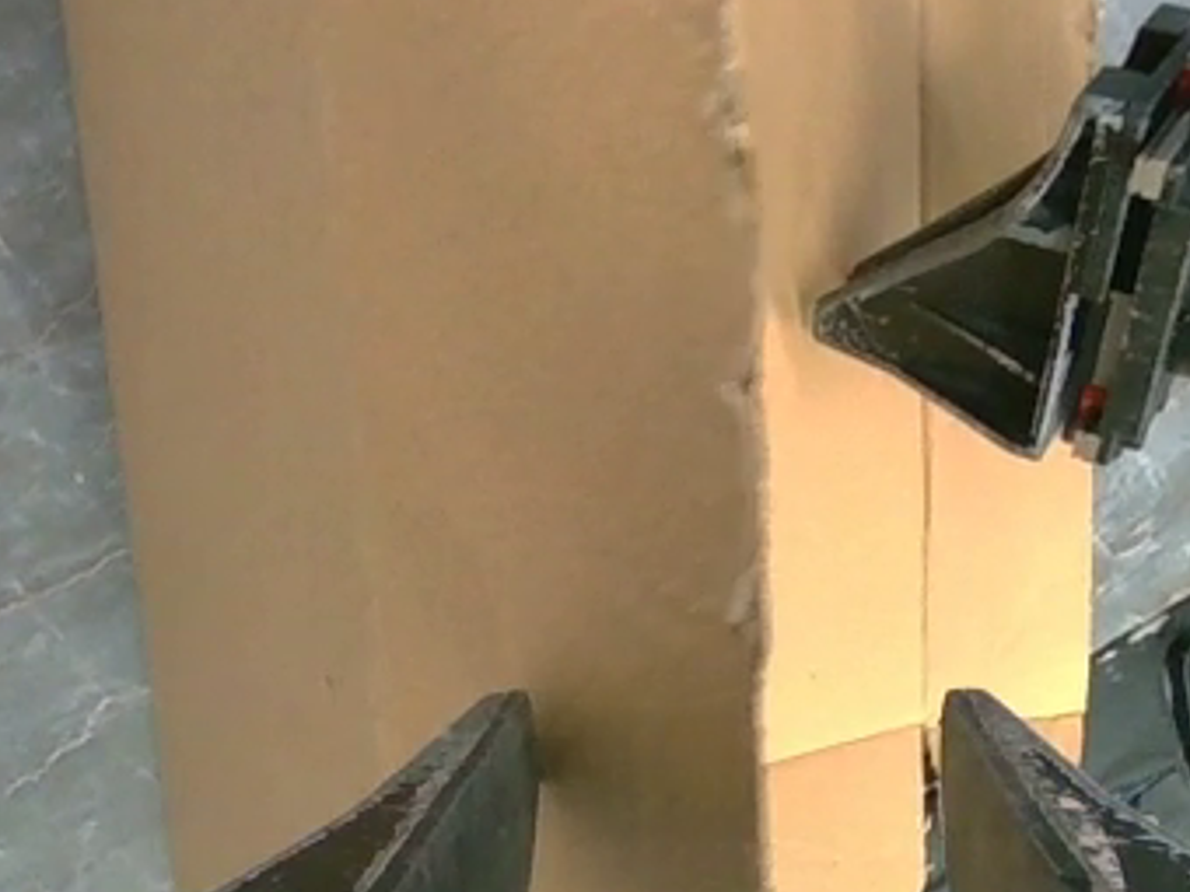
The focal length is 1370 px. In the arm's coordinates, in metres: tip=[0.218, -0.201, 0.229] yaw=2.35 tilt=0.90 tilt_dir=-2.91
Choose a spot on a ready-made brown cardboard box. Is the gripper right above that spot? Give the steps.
Ready-made brown cardboard box: at (523, 47)
Spot straight below the gripper: (235, 518)
Error right in the image ≈ -0.012 m (measured parallel to the ground, though from here the point appears right of the landing spot)
Error up in the image ≈ 0.072 m
Image right, in the arm's axes = (cos(yaw), sin(yaw)) = (cos(2.35), sin(2.35)) = (-0.703, 0.711)
Image up, in the arm's axes = (-sin(yaw), cos(yaw)) = (-0.711, -0.703)
Move = error right × image right + error up × image up = -0.012 × (-0.703, 0.711) + 0.072 × (-0.711, -0.703) = (-0.043, -0.059) m
Goal = tip + move = (0.218, -0.201) + (-0.043, -0.059) = (0.175, -0.260) m
Distance to move = √((-0.043)² + (-0.059)²) = 0.073 m
Lined up (within 0.02 m)? 0.073 ≥ 0.02, so no
